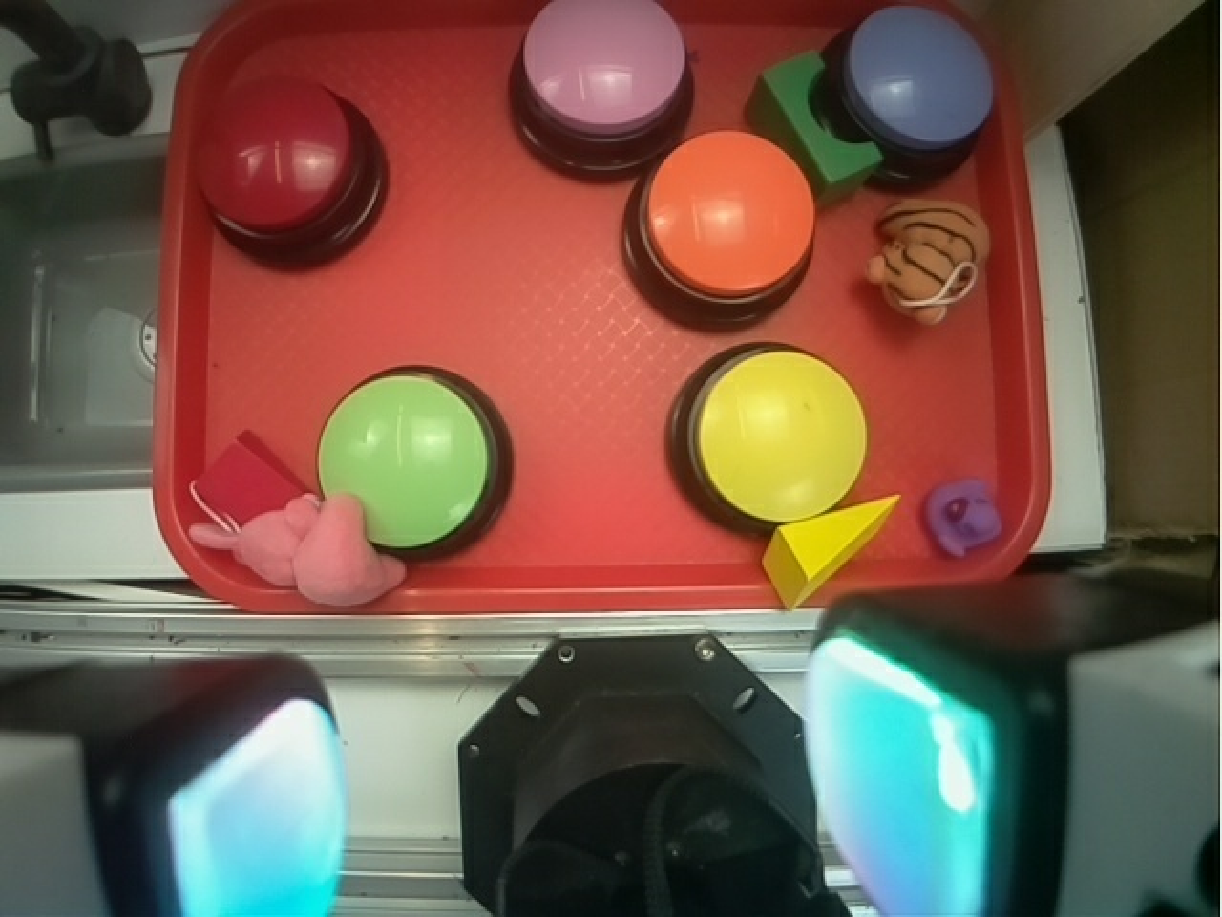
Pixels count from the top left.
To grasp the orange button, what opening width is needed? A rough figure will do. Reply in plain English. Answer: Looks like 8 centimeters.
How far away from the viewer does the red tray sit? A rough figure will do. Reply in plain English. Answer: 30 centimeters.
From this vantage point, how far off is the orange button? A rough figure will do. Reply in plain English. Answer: Somewhere near 26 centimeters.
